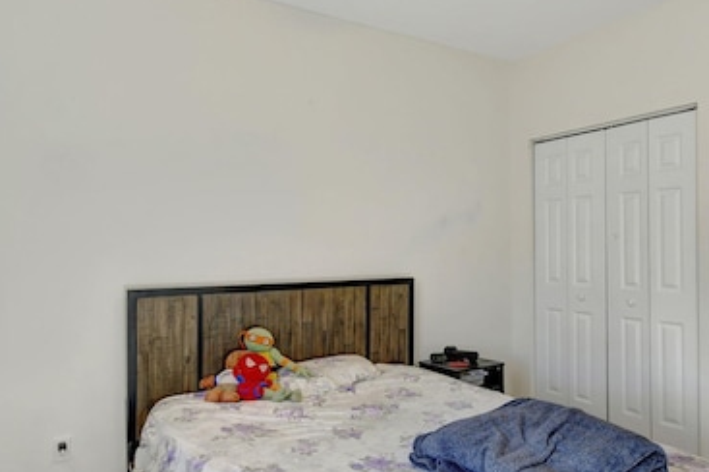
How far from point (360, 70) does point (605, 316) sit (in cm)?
227

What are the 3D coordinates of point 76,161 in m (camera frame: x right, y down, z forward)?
(-1.34, -0.36, 2.86)

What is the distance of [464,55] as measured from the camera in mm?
4205

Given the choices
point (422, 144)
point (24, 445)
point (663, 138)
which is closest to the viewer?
point (24, 445)

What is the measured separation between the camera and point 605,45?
3648mm

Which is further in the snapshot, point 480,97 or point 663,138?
point 480,97

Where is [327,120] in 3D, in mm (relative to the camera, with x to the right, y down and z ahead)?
(-161, -720, 3596)

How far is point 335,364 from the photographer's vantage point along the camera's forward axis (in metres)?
3.23

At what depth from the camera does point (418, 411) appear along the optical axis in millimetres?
2604

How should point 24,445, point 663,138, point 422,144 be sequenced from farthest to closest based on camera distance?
point 422,144 > point 663,138 > point 24,445

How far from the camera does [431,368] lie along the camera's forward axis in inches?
148

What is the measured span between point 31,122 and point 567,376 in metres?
3.58

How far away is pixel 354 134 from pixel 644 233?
6.26 feet

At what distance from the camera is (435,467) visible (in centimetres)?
185

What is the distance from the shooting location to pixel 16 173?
2.73m

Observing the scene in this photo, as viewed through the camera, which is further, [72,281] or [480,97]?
[480,97]

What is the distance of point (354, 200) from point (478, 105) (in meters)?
1.32

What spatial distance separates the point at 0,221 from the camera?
2699 mm

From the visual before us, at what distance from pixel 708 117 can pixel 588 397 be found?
1945 millimetres

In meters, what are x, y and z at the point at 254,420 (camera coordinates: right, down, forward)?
(-0.43, 0.79, 2.51)

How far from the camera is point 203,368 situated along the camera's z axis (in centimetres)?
309

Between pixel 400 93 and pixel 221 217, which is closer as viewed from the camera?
pixel 221 217

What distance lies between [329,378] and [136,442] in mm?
993
